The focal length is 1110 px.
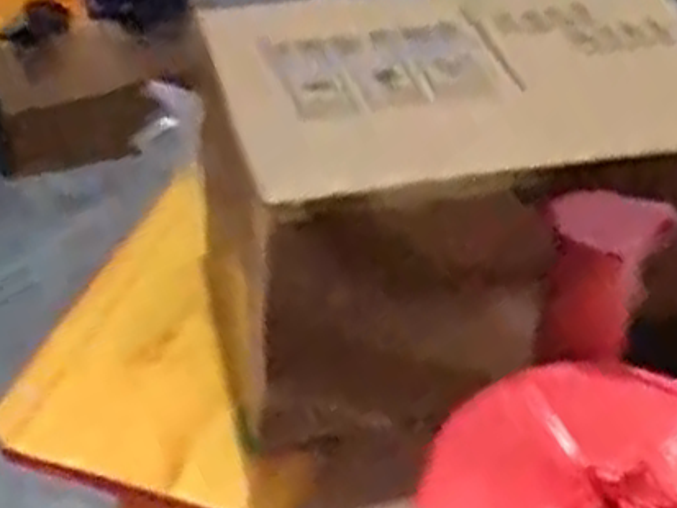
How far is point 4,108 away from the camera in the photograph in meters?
2.307

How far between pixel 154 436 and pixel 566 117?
0.453 m

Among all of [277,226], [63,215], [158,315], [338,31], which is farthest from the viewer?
[63,215]

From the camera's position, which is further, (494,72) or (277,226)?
(494,72)

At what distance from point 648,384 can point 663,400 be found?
0.015 metres

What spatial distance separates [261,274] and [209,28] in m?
0.214

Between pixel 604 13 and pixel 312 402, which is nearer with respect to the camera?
pixel 312 402

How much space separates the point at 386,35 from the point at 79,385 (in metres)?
0.387

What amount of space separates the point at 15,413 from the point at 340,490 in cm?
28.3

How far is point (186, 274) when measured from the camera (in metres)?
1.051

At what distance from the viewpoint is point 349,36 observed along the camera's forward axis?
2.930ft

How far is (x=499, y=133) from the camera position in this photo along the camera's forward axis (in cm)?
96.7

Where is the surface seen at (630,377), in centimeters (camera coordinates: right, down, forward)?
(20.4, 8.7, 78.5)

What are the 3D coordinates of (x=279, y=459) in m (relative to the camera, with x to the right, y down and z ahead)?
(-0.048, 0.167, 0.897)

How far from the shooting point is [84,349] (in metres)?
0.946

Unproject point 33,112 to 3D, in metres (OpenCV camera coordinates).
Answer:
(-0.655, -0.305, 2.355)

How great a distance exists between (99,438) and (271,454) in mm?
150

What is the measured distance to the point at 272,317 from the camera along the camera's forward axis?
85.9 cm

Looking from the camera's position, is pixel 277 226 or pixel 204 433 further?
pixel 204 433

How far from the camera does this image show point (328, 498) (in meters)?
0.880

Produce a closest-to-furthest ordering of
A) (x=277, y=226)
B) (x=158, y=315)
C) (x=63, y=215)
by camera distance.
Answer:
(x=277, y=226) → (x=158, y=315) → (x=63, y=215)

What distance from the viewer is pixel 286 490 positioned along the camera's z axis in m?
0.898

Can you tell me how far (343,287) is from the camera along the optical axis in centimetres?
82.6
